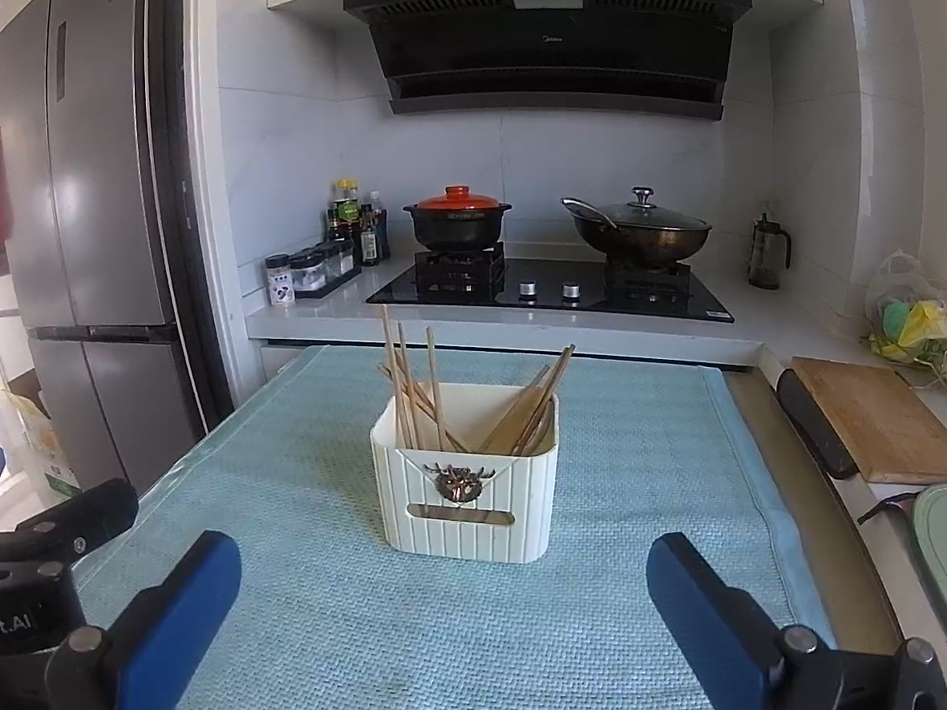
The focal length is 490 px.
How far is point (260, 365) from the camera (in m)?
1.042
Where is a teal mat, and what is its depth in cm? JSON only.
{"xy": [451, 675], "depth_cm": 33.6}
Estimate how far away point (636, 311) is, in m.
0.886
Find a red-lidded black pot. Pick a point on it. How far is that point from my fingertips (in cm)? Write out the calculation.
Where the fingertips would meet: at (446, 523), depth ~ 12.9 cm
Red-lidded black pot: at (456, 216), depth ~ 102.5 cm
Ahead = object depth - fingertip depth = 102.5 - 12.9 = 89.6 cm
Right of the fingertips ~ 3.1 cm
Down from the fingertips ~ -40.8 cm
Straight-line distance = sqrt(ahead**2 + right**2 + down**2) = sqrt(89.6**2 + 3.1**2 + (-40.8)**2) = 98.5 cm
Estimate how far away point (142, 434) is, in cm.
118.1
